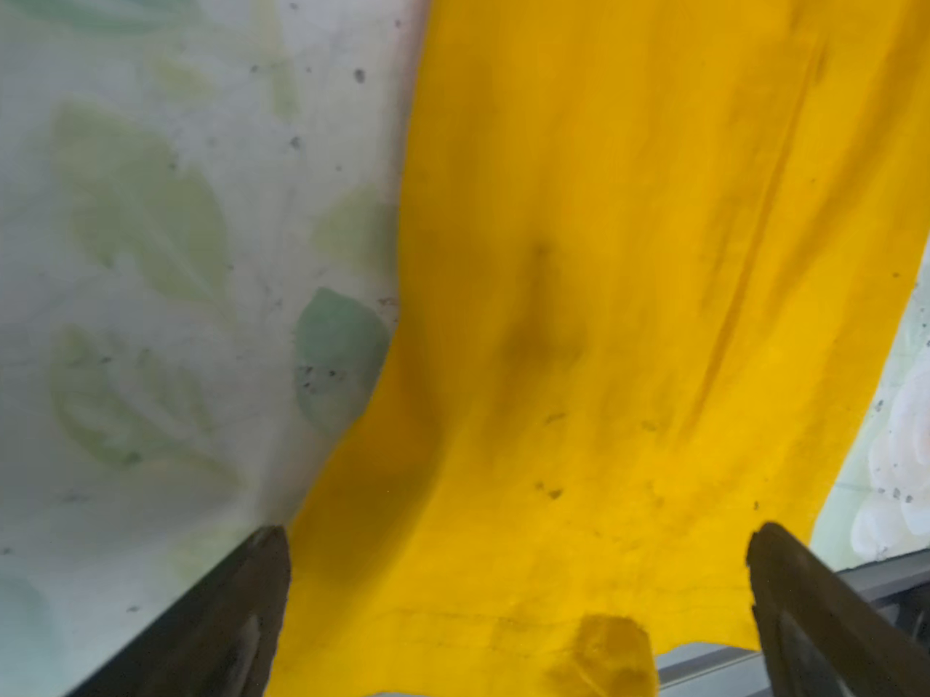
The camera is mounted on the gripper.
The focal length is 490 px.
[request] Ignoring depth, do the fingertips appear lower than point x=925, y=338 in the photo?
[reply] yes
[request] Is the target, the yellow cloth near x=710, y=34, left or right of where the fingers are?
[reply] right
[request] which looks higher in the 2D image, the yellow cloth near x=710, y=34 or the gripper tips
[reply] the yellow cloth near x=710, y=34
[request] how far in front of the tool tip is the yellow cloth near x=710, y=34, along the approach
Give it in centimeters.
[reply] 8.1 centimeters
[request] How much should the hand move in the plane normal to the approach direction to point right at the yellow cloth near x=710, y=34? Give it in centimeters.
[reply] 5.2 centimeters right and 8.3 centimeters up
